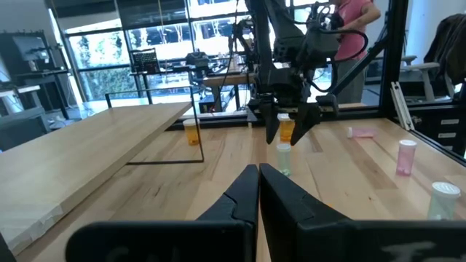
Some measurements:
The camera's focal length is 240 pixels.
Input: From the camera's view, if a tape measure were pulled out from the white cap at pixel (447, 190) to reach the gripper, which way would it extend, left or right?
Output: left
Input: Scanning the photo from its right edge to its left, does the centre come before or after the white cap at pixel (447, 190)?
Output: after
